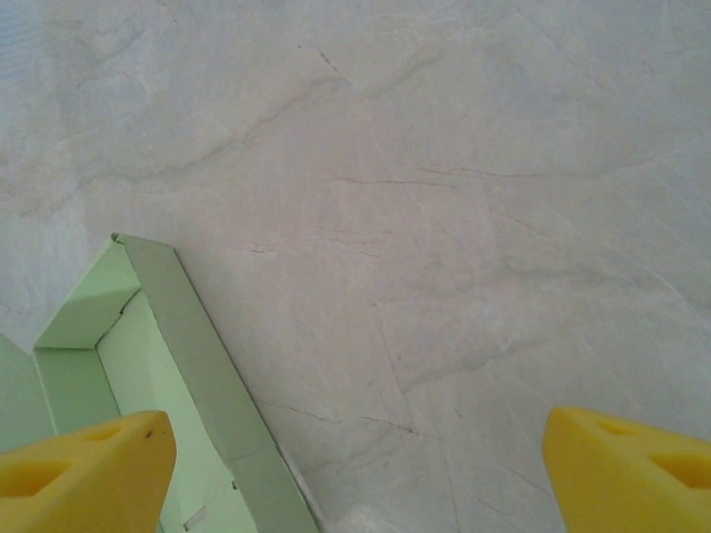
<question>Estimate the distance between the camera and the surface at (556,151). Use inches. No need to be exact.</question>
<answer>About 7 inches.</answer>
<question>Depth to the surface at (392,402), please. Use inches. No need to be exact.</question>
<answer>About 8 inches.</answer>
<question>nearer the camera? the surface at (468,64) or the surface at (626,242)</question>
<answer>The surface at (626,242).</answer>
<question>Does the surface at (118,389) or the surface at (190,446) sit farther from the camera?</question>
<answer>The surface at (118,389).</answer>
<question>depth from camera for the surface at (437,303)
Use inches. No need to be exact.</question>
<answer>About 8 inches.</answer>
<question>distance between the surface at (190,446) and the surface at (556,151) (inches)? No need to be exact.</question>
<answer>About 10 inches.</answer>
